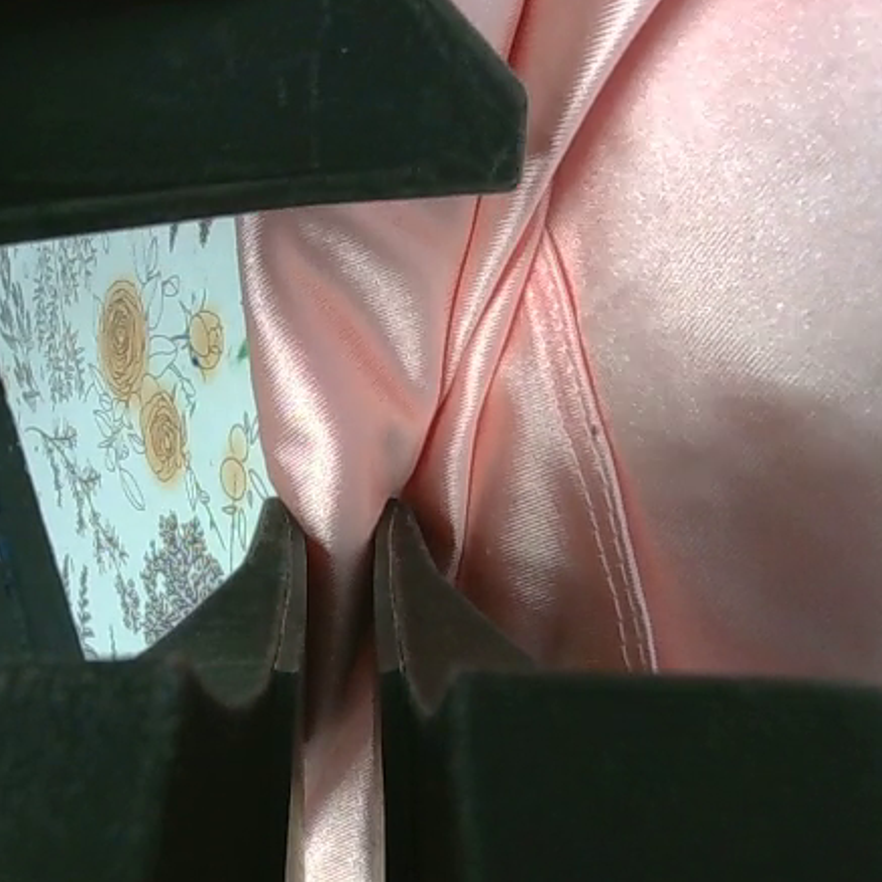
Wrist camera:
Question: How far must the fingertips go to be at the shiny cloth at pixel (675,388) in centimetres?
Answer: approx. 6.5 centimeters

